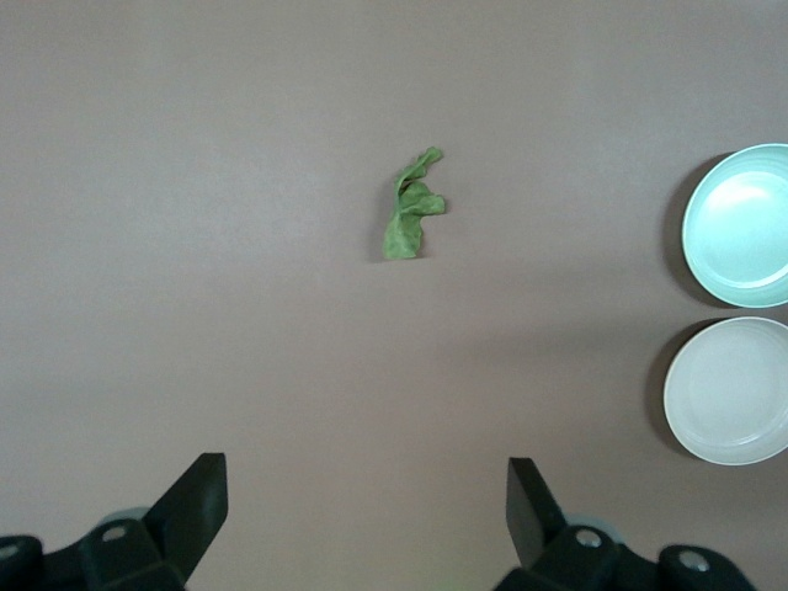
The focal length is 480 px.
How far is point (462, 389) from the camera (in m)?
0.636
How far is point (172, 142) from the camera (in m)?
0.592
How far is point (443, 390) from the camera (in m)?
0.636
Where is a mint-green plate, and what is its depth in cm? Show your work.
Pixel: (734, 233)
Opposite edges: (735, 154), (735, 304)
Apparent size = 304 - 154 = 150 px
Real size ≈ 18.4 cm
Depth = focal length * real size / apparent size = 480 * 18.4 / 150 = 58.9 cm
